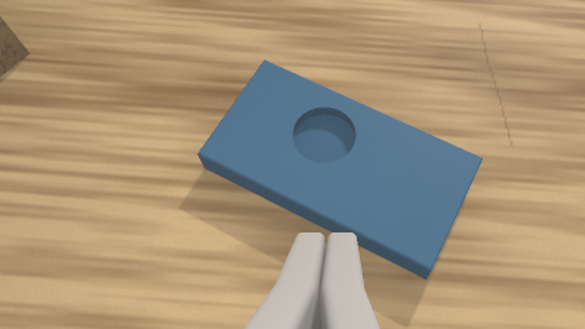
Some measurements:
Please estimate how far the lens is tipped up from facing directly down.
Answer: 26°.
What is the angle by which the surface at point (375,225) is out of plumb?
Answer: 90°.
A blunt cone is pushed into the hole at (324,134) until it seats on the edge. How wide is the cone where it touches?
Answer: 2.0 cm.
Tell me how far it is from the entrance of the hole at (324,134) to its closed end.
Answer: 0.5 cm.
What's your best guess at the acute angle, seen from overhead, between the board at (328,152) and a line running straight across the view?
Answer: 30°.
